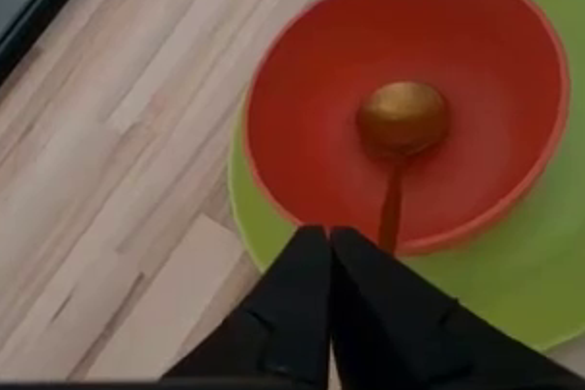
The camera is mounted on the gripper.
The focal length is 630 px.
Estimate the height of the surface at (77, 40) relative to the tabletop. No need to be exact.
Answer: 0 cm
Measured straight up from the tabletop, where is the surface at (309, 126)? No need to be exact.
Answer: 4 cm
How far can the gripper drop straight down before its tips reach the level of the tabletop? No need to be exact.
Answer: 23 cm
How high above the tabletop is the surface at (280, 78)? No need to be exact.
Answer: 7 cm
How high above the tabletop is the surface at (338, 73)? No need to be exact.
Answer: 4 cm
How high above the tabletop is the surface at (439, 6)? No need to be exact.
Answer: 6 cm
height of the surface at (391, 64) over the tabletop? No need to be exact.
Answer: 3 cm
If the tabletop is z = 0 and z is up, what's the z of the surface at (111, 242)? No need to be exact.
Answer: 0 cm
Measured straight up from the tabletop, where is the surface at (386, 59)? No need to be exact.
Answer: 4 cm
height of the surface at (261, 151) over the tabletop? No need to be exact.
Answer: 7 cm
